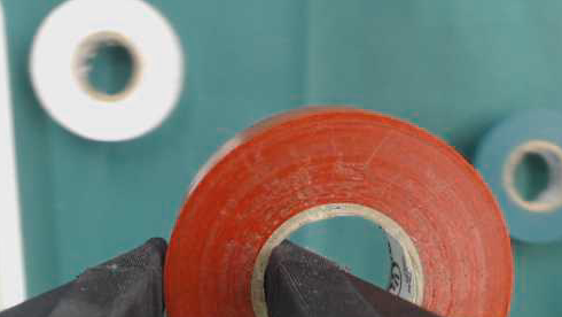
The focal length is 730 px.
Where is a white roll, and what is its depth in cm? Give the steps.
Position in the image: (93, 20)
Edges: (30, 66), (182, 66)
Apparent span = 182 - 30 = 152 px
Physical span ≈ 8.0 cm
Distance from the camera = focal length · physical span / apparent span = 730 · 8.0 / 152 = 38.4 cm
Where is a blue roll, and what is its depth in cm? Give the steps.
Position in the image: (552, 134)
Edges: (529, 110), (529, 241)
Apparent span = 241 - 110 = 131 px
Physical span ≈ 7.1 cm
Distance from the camera = focal length · physical span / apparent span = 730 · 7.1 / 131 = 39.6 cm
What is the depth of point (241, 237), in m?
0.150
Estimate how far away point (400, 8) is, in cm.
40.4
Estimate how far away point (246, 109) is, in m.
0.406
